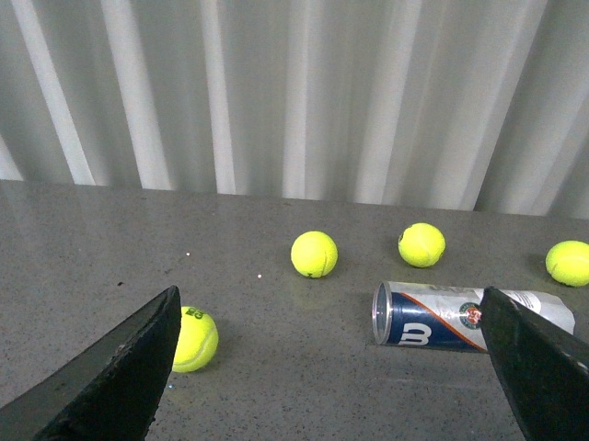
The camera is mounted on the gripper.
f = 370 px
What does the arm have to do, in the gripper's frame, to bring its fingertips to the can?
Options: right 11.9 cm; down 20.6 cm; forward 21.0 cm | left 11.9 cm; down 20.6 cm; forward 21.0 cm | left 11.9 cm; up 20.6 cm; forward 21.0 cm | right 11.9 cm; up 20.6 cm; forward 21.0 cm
right 11.9 cm; down 20.6 cm; forward 21.0 cm
